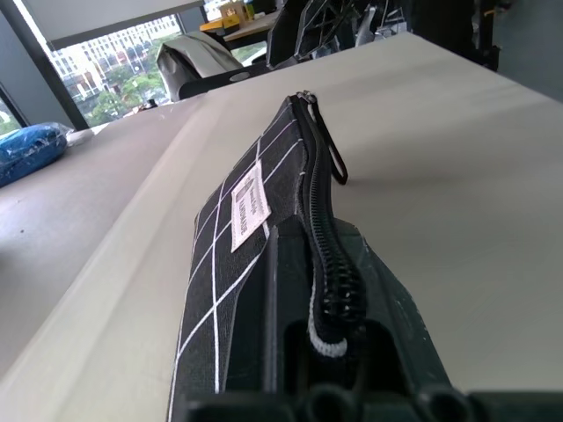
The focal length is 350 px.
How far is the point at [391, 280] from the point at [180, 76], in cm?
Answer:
117.6 centimeters.
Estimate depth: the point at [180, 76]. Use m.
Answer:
1.103 meters.
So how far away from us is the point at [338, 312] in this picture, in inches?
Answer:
2.4 inches.
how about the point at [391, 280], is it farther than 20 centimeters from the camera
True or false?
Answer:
False.
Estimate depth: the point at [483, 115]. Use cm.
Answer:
28.9 centimeters.
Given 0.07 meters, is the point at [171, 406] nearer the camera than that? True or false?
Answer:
False.
